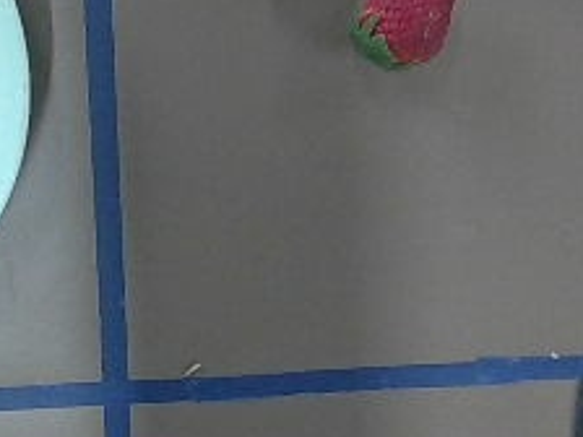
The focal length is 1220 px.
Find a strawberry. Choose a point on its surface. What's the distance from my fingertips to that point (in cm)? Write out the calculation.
Where the fingertips would meet: pixel (204, 405), depth ≈ 15.9 cm
Strawberry: pixel (399, 29), depth ≈ 40.4 cm
Ahead = object depth − fingertip depth = 40.4 − 15.9 = 24.5 cm
Right of the fingertips ≈ 8.2 cm
Down from the fingertips ≈ -6.5 cm
Straight-line distance = √(ahead² + right² + down²) = √(24.5² + 8.2² + (-6.5)²) = 26.6 cm
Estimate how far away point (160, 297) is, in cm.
45.9
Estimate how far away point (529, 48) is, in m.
0.44
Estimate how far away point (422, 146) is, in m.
0.45
